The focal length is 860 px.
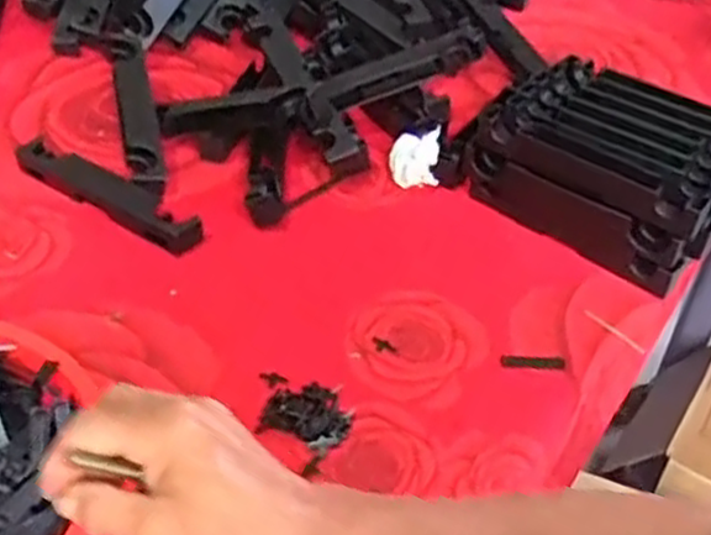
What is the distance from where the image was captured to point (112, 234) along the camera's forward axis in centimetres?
72.8

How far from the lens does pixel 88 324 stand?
24.96 inches

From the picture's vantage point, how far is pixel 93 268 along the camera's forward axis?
0.690 m

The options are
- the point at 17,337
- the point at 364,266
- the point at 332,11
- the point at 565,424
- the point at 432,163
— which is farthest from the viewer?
the point at 332,11

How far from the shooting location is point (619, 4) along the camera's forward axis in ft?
3.702

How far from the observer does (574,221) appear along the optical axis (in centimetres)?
71.1

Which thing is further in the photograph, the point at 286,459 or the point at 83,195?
the point at 83,195

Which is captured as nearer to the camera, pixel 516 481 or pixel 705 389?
pixel 516 481

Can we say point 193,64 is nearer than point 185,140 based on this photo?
No

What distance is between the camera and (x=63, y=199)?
0.760 m

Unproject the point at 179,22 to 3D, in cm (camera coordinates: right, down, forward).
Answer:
(-20.1, -28.0, 99.8)

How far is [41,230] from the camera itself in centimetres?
72.6

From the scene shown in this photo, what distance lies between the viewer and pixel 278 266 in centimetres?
70.0

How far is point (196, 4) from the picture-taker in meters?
0.999

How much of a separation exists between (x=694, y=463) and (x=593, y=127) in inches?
26.01

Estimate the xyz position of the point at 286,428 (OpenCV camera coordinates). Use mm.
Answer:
(-45, 105, 568)

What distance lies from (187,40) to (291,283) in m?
0.439

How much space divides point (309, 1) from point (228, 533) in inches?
27.67

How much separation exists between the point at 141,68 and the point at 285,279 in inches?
11.49

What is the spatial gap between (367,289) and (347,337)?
0.055m

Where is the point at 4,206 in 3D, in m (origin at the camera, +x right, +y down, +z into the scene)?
(-0.298, -0.052, 0.749)

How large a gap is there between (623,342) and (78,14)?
2.321ft

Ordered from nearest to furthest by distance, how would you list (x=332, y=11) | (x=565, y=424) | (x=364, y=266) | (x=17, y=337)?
(x=17, y=337) < (x=565, y=424) < (x=364, y=266) < (x=332, y=11)
